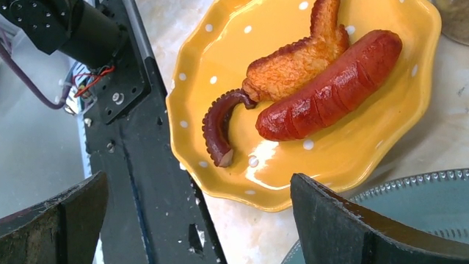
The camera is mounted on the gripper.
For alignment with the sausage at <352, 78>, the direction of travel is right.
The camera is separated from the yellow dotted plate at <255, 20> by 26cm.
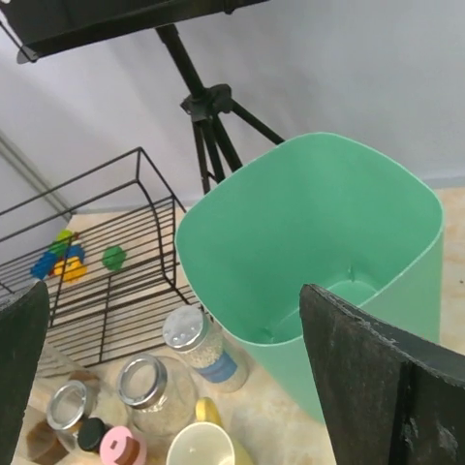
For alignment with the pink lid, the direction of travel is left.
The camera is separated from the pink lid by 49cm.
